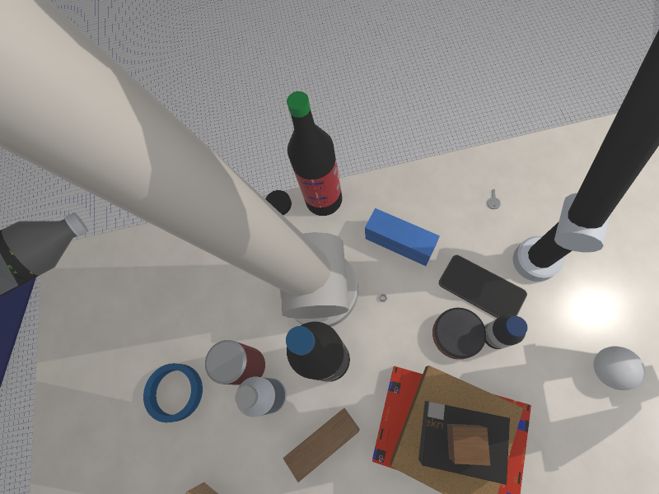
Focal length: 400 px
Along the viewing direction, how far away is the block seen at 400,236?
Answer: 28.4 in
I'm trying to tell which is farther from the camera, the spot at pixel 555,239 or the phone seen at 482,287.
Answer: the phone seen at 482,287
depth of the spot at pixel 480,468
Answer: 21.0 in
